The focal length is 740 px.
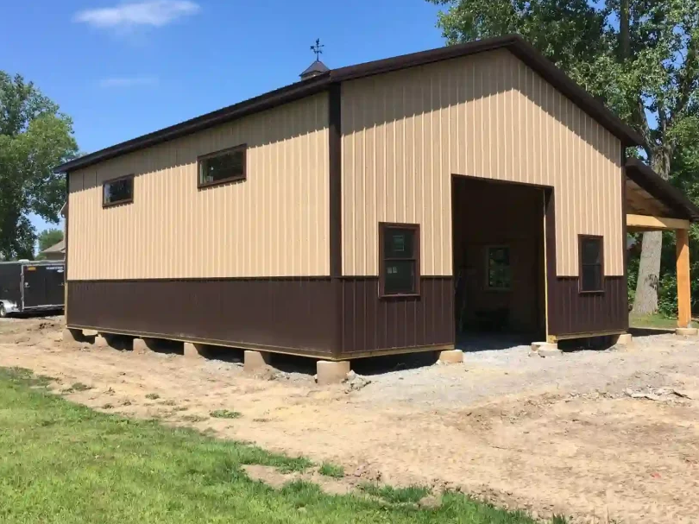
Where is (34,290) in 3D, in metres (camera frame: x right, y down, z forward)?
(-12.32, 1.11, 29.17)

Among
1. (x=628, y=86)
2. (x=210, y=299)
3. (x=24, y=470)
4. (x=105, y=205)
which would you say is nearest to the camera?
(x=24, y=470)

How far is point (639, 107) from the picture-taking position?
89.0ft

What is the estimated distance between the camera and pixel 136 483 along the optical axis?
5.46 metres

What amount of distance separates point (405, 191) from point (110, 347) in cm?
916

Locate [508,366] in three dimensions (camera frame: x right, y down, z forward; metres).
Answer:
(2.57, 1.68, 11.97)

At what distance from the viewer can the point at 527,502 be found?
5218 millimetres

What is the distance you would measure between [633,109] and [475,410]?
70.3 ft

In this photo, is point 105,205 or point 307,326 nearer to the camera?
point 307,326

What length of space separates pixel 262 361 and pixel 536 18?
21.3 metres

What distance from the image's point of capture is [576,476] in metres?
5.85

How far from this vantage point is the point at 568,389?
9892 millimetres

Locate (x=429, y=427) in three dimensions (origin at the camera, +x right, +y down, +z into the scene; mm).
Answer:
(842, 1743, 7858)

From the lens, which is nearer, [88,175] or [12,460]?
[12,460]

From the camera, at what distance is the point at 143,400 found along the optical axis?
9.98 metres

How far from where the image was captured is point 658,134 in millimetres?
28750

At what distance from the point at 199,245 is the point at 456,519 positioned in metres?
9.92

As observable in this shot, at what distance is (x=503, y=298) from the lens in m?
18.6

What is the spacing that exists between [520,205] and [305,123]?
26.4 ft

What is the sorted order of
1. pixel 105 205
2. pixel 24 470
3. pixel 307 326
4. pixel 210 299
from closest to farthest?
pixel 24 470
pixel 307 326
pixel 210 299
pixel 105 205

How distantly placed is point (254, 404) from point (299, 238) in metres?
2.85

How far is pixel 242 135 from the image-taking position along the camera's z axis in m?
12.7

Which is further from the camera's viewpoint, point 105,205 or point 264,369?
point 105,205
